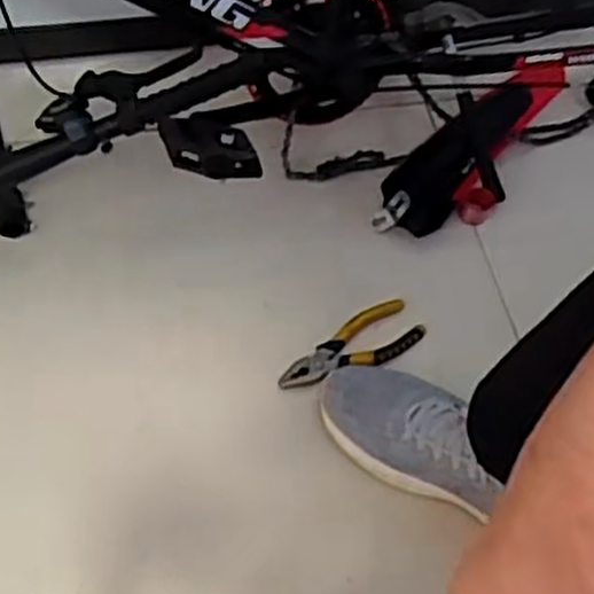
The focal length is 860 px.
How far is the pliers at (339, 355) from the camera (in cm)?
88.1
